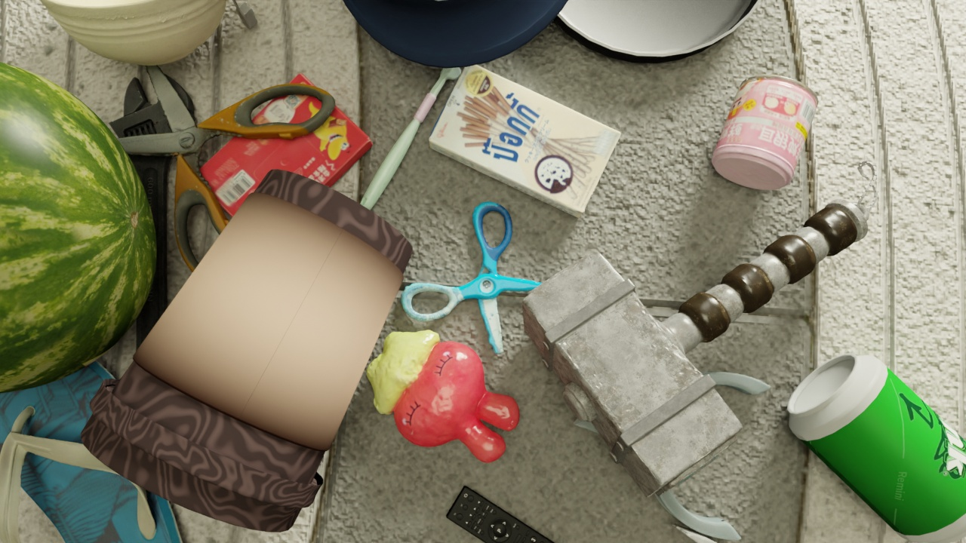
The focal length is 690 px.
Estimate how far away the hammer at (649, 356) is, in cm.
55.5
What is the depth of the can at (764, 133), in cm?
58.7
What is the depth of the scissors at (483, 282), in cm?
60.2
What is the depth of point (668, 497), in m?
0.561
